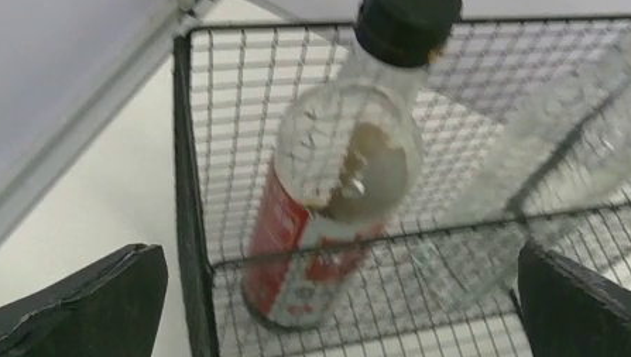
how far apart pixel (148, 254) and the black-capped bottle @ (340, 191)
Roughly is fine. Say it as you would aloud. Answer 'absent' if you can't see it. twelve centimetres
